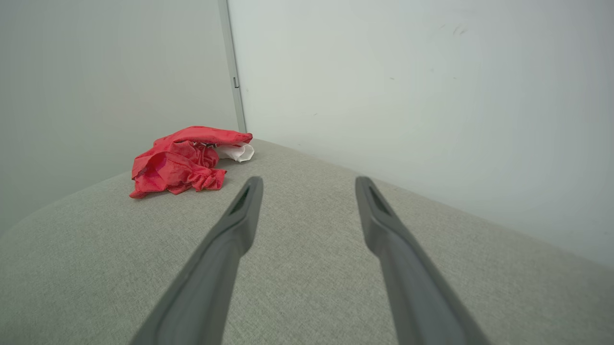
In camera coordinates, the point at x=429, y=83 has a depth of 45.8 centimeters.
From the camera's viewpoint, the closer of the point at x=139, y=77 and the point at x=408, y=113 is the point at x=408, y=113.
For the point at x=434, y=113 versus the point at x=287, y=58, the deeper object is the point at x=287, y=58.
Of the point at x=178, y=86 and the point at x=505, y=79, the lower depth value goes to the point at x=505, y=79.
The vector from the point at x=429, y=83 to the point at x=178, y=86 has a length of 67.5 centimeters.
